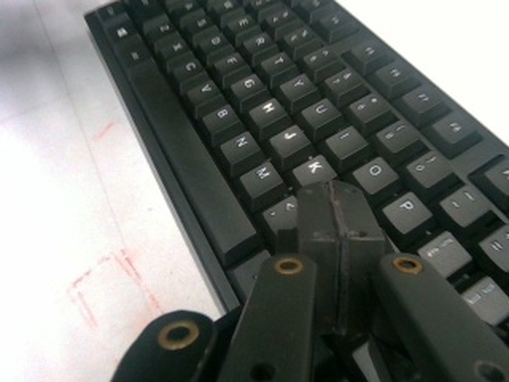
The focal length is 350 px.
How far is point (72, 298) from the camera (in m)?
0.140
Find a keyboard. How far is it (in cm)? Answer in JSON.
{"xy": [277, 104], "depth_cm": 15.7}
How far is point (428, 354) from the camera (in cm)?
4.9
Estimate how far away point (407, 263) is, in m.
0.071
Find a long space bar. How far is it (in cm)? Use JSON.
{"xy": [229, 228], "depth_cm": 13.1}
